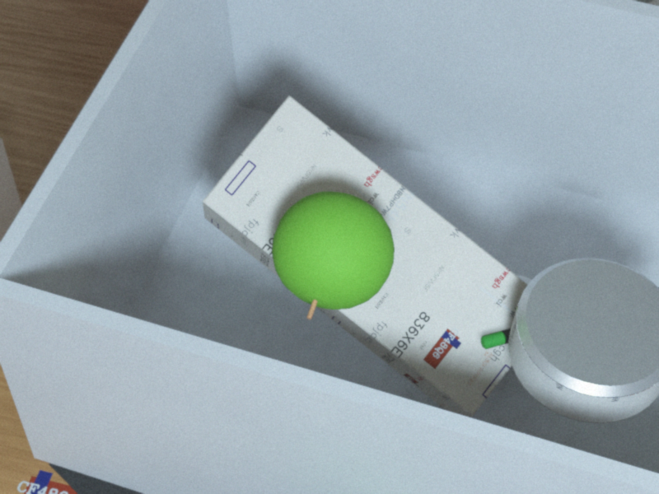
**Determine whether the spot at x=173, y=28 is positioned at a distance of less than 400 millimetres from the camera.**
no

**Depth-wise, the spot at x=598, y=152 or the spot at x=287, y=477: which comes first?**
the spot at x=287, y=477

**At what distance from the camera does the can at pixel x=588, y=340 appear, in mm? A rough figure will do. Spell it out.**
eight hundred thirty-five millimetres

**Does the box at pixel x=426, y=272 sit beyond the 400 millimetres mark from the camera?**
yes

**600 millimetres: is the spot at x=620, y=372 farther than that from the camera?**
yes

